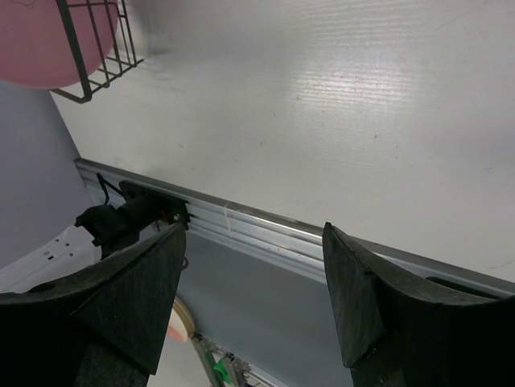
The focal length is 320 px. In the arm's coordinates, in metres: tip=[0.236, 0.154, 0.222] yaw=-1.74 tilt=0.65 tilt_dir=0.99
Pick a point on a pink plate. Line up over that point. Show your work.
Pink plate: at (36, 60)
Where the gripper would land: (391, 99)
Offset right in the picture ≈ -0.357 m
Offset up in the picture ≈ 0.015 m
Picture right, in the arm's axes = (cos(yaw), sin(yaw)) = (cos(-1.74), sin(-1.74)) = (-0.168, -0.986)
Picture up, in the arm's axes = (-sin(yaw), cos(yaw)) = (0.986, -0.168)
Move = offset right * picture right + offset up * picture up = -0.357 * (-0.168, -0.986) + 0.015 * (0.986, -0.168) = (0.075, 0.349) m
New position = tip + move = (0.236, 0.154) + (0.075, 0.349) = (0.311, 0.503) m
Length of the move = sqrt(0.075^2 + 0.349^2) = 0.357 m
Lined up already (within 0.02 m)? 0.357 >= 0.02, so no
